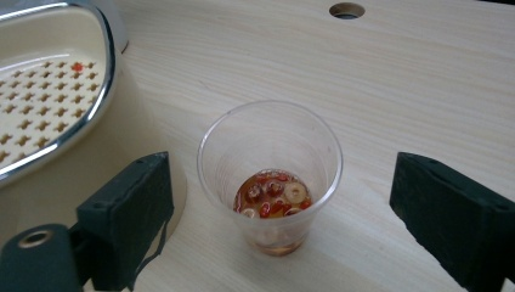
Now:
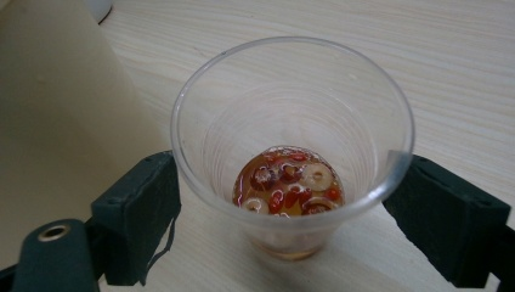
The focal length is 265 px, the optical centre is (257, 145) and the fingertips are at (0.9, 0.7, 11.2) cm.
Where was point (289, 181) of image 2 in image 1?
[274, 196]
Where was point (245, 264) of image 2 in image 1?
[243, 259]
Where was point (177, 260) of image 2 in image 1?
[191, 256]
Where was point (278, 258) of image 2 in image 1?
[268, 254]
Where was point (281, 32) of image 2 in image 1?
[273, 69]
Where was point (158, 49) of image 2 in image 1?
[170, 82]
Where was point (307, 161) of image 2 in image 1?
[289, 181]
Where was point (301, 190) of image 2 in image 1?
[283, 202]
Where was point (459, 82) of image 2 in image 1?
[413, 115]
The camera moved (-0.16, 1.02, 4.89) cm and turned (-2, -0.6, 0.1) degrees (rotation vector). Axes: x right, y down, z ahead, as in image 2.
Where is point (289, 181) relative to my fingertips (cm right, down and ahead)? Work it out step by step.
Match in image 1: (274, 196)
Lens distortion: small
Corrected for the turn = (274, 196) rotated by (2, 0.6, -0.1) degrees = (277, 186)
Disparity in x = 277 - 289 = -12 px
Pixels from centre = 277 - 257 = 20 px
Depth = (focal length * move right - pixels from centre * move ahead) / disparity = (265 * (-0.16) - 20 * 4.89) / (-12) = (-42.4 - 97.8) / (-12) = -140.2 / (-12) = 11.7 cm
Right of the camera = (x - centre x) * depth / focal length = (289 - 257) * 11.7 / 265 = 1.4 cm
Down from the camera = (y - centre y) * depth / focal length = (181 - 145) * 11.7 / 265 = 1.6 cm
Offset = (right, down, depth) - fingertips = (1.4, 1.6, 11.7) - (0.9, 0.7, 11.2) = (0.5, 0.9, 0.5) cm
Would closing now pinch that exact spot? maybe
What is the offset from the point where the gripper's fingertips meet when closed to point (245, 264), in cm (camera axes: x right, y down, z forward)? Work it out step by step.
Match in image 1: (243, 259)
Lens distortion: small
Corrected for the turn = (243, 259) rotated by (2, 0.6, -0.1) degrees = (246, 248)
Disparity in y = 248 - 264 = -16 px
Pixels from centre = 248 - 145 = 103 px
Depth = (focal length * move down - pixels from centre * move ahead) / disparity = (265 * 1.02 - 103 * 4.89) / (-16) = (270.3 - 503.67) / (-16) = -233.37 / (-16) = 14.6 cm
Right of the camera = (x - centre x) * depth / focal length = (245 - 257) * 14.6 / 265 = -0.7 cm
Down from the camera = (y - centre y) * depth / focal length = (264 - 145) * 14.6 / 265 = 6.6 cm
Offset = (right, down, depth) - fingertips = (-0.7, 6.6, 14.6) - (0.9, 0.7, 11.2) = (-1.6, 5.9, 3.4) cm
Would closing now pinch that exact spot? no
